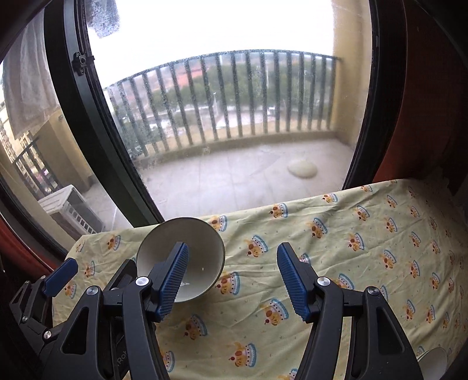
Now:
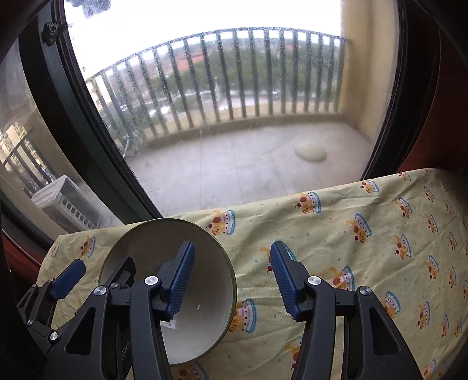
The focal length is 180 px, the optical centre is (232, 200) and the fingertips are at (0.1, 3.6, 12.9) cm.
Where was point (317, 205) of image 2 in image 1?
[285, 212]
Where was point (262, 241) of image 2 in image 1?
[245, 235]
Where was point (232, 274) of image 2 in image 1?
[224, 257]
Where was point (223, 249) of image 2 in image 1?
[222, 240]
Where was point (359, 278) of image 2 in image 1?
[315, 262]
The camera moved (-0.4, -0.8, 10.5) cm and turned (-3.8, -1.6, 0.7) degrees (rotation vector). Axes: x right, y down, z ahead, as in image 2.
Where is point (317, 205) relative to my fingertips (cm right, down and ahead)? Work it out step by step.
Same point in image 1: (285, 212)
Lens distortion: too large to triangulate
Depth by eye ~ 22.1 cm
Right of the camera ~ 11.3 cm
Down from the camera ~ 0.7 cm
From the fingertips = (right, down, depth) - fingertips = (11.3, 0.7, 22.1) - (0.1, 3.6, 12.9) = (11.2, -2.9, 9.2) cm
Between the fingers? no
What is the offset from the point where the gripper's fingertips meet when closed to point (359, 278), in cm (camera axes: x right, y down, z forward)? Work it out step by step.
Same point in image 1: (315, 262)
Lens distortion: too large to triangulate
Depth by eye ~ 15.4 cm
Right of the camera ~ 14.5 cm
Down from the camera ~ 8.9 cm
From the fingertips = (right, down, depth) - fingertips = (14.5, 8.9, 15.4) - (0.1, 3.6, 12.9) = (14.4, 5.3, 2.5) cm
Between the fingers? no
